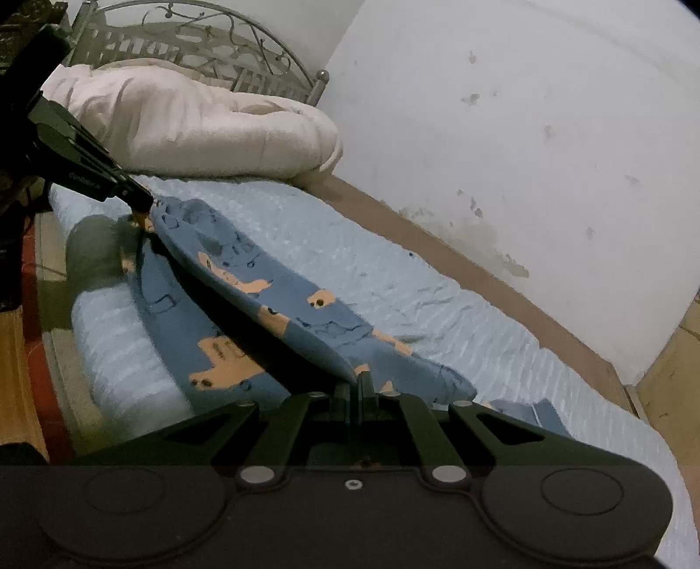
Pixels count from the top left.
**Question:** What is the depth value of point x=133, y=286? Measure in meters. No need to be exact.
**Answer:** Looks like 0.21 meters.

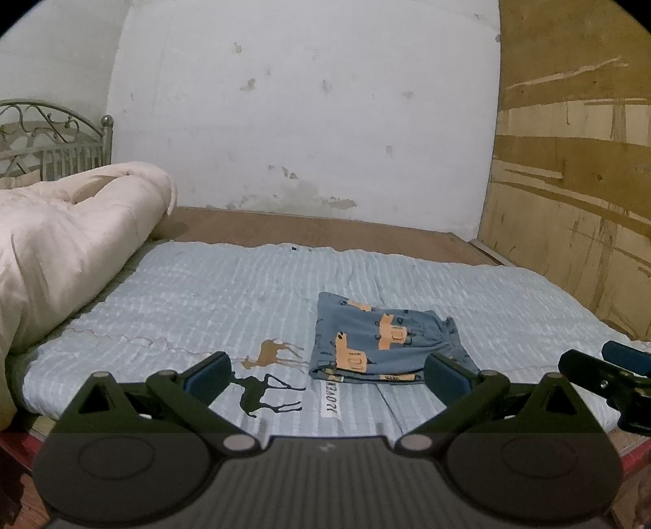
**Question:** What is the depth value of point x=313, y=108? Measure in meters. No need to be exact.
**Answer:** Looks like 1.36 meters.

